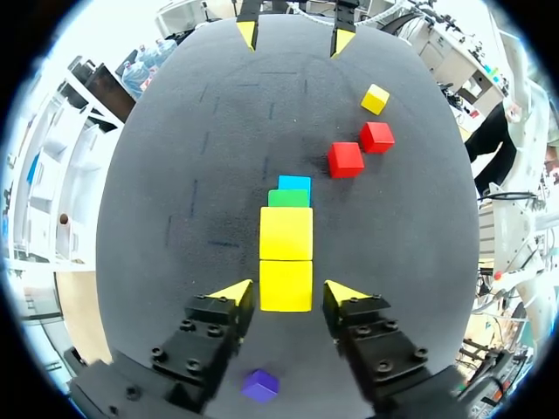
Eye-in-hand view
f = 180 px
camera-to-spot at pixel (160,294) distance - 18 cm
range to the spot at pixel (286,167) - 21 cm
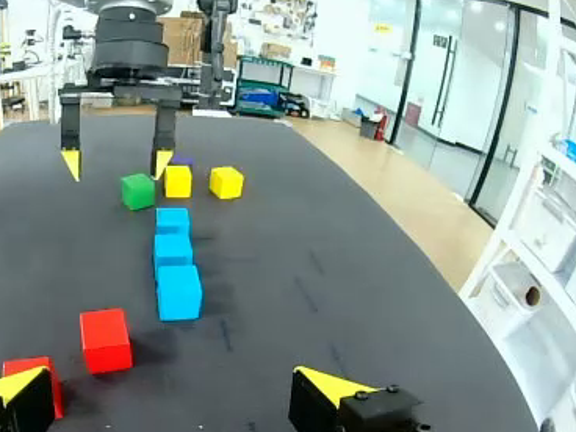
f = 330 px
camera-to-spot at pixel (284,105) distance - 427 cm
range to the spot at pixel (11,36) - 250 cm
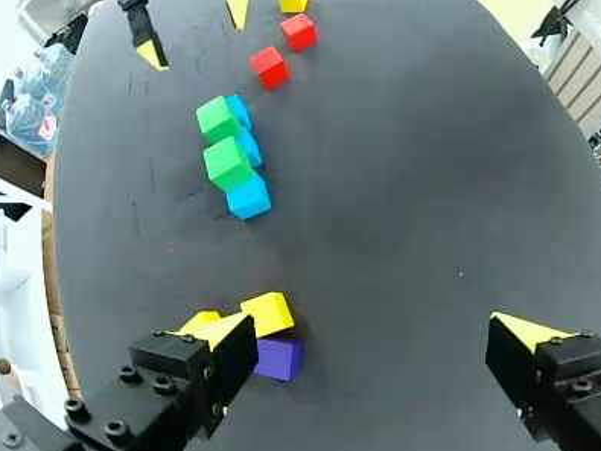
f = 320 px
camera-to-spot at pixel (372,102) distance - 30 cm
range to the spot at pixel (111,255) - 34 cm
